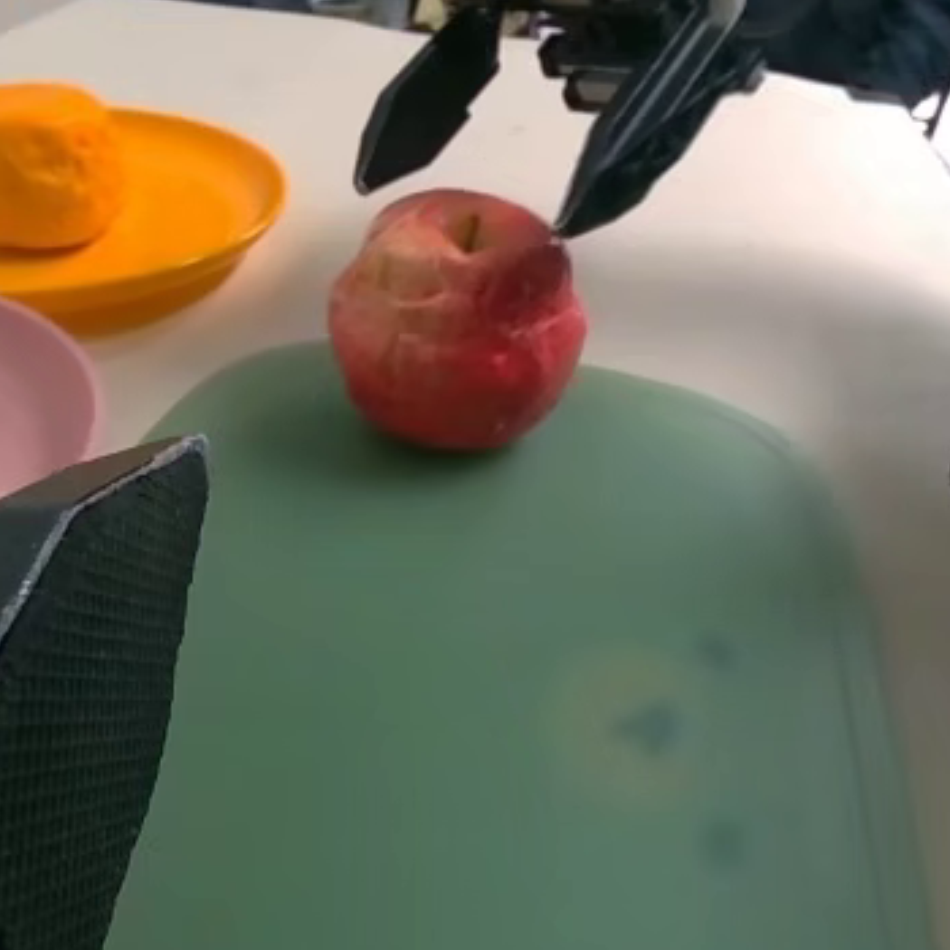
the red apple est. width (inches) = 2.9
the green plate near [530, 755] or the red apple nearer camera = green plate
